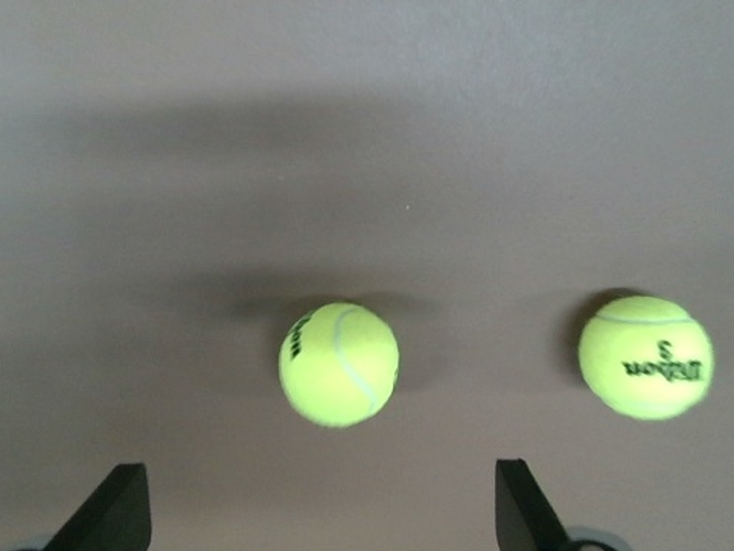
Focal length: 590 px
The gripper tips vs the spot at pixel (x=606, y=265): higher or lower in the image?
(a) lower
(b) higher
a
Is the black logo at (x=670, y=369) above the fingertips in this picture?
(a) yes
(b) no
a
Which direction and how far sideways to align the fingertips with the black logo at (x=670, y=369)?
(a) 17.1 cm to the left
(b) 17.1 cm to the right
b
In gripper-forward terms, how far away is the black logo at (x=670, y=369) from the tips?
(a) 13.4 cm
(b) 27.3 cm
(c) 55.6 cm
a
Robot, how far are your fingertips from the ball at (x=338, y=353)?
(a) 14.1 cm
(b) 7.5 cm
a
